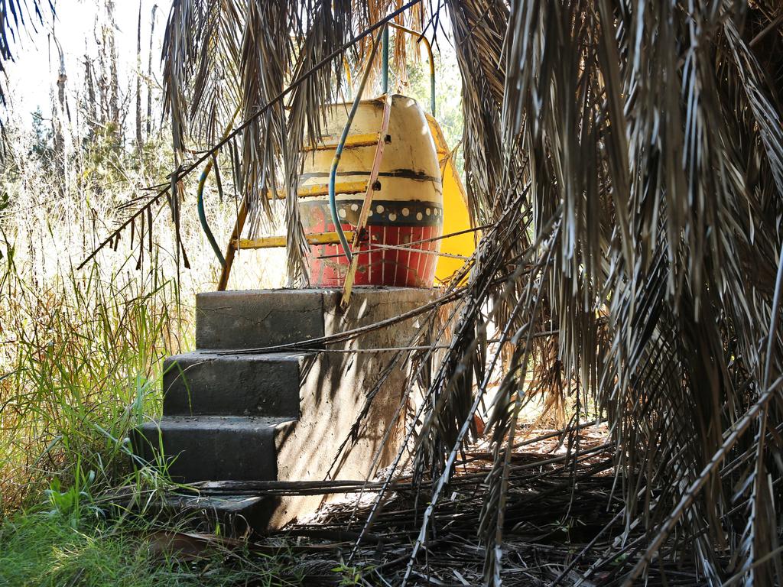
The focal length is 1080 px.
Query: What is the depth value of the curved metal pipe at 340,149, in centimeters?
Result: ~370.9 cm.
